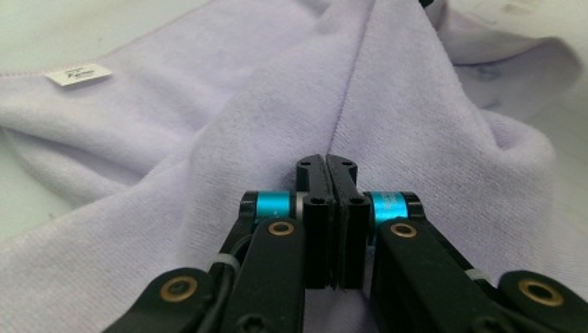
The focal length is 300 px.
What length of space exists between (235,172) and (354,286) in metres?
0.053

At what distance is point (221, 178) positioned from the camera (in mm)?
104

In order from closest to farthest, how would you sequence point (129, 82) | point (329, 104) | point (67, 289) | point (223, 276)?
point (223, 276) → point (67, 289) → point (329, 104) → point (129, 82)

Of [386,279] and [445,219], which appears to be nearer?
[386,279]

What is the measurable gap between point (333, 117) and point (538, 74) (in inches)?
6.95

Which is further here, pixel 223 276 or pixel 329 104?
pixel 329 104

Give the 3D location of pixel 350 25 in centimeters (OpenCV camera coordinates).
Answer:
(3.1, -7.8, 16.6)

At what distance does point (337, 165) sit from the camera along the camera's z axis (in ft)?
0.333

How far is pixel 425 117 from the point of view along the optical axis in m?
0.124

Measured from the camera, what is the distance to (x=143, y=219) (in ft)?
0.374

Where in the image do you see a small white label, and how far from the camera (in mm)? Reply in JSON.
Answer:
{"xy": [78, 72], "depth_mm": 180}

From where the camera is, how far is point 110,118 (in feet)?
0.551

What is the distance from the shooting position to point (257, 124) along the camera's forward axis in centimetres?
11.5

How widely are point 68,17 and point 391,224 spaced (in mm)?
269

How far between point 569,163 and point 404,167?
0.135 meters

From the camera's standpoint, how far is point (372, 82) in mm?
143

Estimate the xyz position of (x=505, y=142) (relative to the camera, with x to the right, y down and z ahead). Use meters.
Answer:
(0.087, -0.010, 0.123)

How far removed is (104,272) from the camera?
0.097 meters
